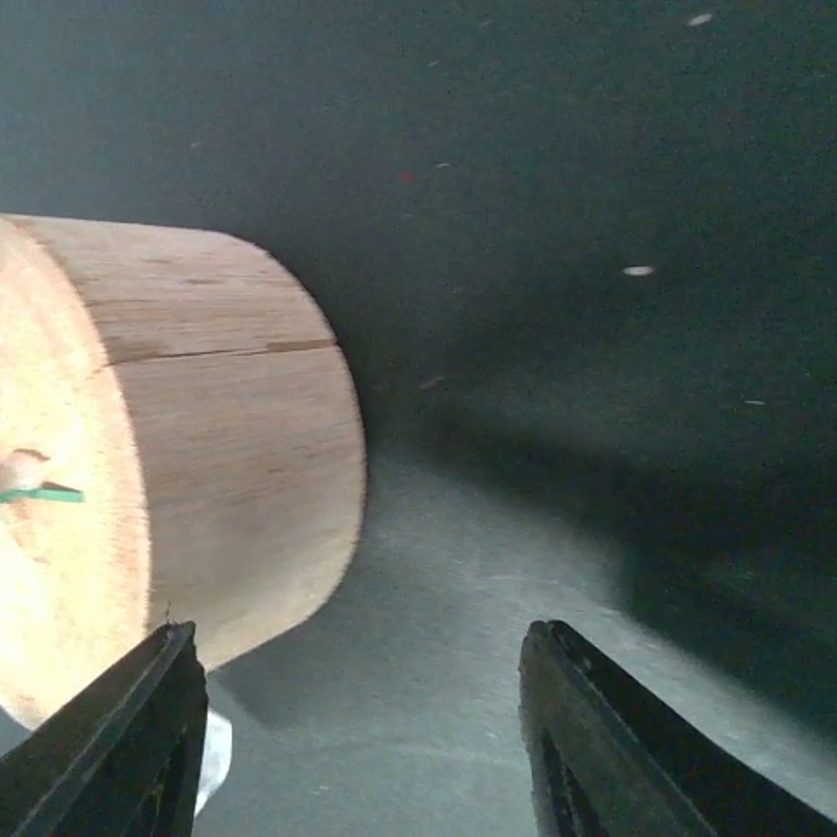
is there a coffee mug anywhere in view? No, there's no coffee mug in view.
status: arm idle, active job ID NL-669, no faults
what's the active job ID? The active job ID is NL-669.
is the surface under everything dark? Yes, the surface is dark.
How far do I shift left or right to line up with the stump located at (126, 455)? 3.3 centimetres left or so.
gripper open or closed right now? It's open.
